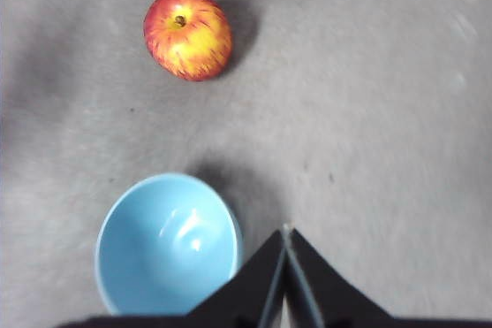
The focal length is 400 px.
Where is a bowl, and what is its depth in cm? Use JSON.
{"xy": [166, 247], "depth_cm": 36.7}
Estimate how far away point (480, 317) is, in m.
0.291
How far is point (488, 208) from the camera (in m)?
0.302
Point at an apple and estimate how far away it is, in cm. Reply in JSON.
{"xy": [188, 33], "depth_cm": 33.2}
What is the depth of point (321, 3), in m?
0.370
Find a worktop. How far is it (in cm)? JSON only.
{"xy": [423, 128], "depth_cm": 32.5}
